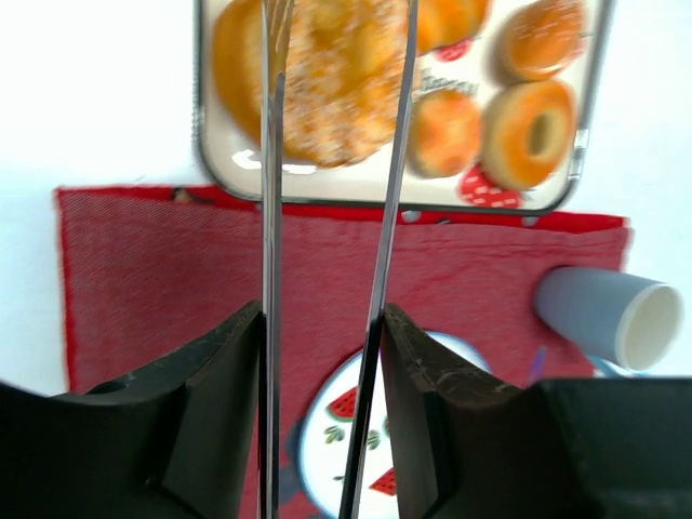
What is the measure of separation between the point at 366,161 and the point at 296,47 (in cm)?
13.1

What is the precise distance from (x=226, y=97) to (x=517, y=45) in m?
0.23

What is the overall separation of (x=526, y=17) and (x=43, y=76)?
1.138 ft

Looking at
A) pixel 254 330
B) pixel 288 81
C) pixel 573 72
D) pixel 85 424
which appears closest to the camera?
pixel 85 424

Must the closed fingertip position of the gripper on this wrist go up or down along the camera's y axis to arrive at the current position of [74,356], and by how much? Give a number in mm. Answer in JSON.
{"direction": "down", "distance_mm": 49}

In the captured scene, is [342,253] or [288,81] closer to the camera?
[288,81]

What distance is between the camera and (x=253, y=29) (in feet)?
0.82

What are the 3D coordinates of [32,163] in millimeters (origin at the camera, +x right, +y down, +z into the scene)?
(-194, -64, 267)

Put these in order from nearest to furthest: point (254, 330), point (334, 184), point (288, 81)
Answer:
point (254, 330) < point (288, 81) < point (334, 184)

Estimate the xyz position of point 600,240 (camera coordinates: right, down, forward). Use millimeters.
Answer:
(280, -24, 448)

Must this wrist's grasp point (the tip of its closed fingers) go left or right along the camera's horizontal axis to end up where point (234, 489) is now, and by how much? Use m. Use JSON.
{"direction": "left", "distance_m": 0.021}

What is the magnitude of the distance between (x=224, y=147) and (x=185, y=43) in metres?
0.07

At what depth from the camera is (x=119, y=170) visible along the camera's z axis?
0.28 metres

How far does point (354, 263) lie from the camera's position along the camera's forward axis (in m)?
0.35

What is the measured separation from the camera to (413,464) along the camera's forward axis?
84mm

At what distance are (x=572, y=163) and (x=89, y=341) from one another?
45.7 centimetres

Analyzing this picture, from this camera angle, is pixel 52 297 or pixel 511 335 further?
pixel 511 335

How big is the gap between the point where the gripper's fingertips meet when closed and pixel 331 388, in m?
0.24

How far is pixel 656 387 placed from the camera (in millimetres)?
33

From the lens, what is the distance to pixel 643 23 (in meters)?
0.42

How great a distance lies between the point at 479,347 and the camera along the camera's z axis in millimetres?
424

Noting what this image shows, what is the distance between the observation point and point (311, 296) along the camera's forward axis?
1.130 feet

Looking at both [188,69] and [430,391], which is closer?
[430,391]

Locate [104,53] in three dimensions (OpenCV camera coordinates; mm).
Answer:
(-149, -134, 267)

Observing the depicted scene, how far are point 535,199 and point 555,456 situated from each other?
42.5 centimetres

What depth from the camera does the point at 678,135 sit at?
0.47 m

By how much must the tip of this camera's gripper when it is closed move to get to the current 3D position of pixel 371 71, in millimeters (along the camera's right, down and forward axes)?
(25, -131, 104)
